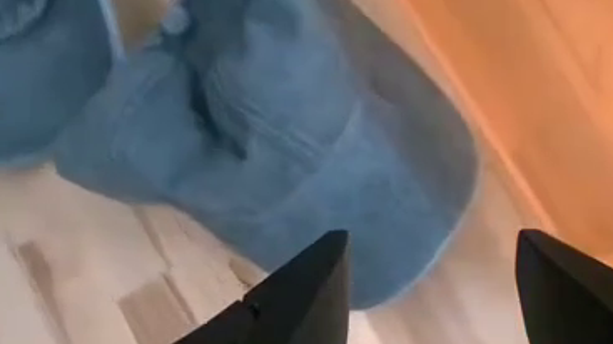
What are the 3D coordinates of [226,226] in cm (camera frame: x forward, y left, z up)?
(26.5, 3.7, -2.5)

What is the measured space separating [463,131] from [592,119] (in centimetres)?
7.0

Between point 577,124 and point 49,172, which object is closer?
point 577,124

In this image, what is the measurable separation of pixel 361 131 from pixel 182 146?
0.089m

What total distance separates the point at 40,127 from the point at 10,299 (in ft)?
0.366

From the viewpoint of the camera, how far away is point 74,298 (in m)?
0.361

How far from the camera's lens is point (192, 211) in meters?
0.272

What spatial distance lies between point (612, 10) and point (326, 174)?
0.177 m

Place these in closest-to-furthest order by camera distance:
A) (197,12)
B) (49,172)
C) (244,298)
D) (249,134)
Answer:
(244,298)
(249,134)
(197,12)
(49,172)

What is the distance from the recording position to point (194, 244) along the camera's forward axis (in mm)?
339

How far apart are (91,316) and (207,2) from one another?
0.673 feet

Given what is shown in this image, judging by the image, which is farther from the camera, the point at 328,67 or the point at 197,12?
the point at 197,12

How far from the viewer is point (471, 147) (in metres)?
0.274

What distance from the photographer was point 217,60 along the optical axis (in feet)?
0.879

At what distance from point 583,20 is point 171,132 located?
22.5 centimetres

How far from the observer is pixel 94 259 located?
0.358m

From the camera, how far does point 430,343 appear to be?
0.972 ft

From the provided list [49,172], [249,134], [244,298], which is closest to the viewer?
[244,298]

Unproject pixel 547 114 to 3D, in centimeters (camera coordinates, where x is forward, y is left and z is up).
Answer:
(27.8, -13.0, 3.1)

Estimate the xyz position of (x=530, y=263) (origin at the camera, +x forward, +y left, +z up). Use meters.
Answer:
(0.092, -0.040, -0.016)

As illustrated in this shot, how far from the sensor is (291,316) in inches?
2.79

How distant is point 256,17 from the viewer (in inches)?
10.04

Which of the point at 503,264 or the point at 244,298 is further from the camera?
the point at 503,264
